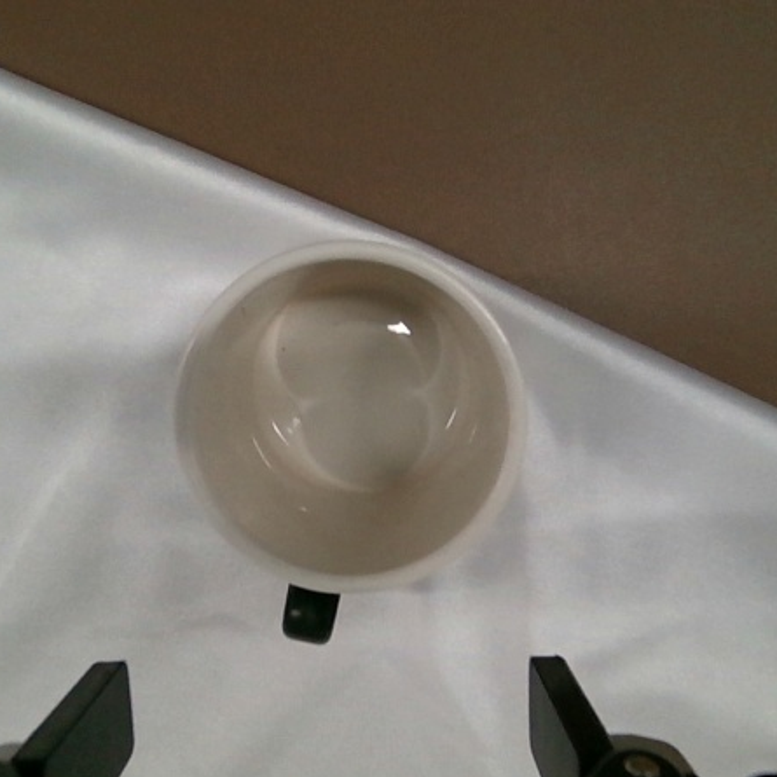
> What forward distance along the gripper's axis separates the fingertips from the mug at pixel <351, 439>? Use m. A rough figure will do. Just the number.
0.10
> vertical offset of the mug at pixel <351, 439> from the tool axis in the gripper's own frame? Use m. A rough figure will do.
up by 0.04
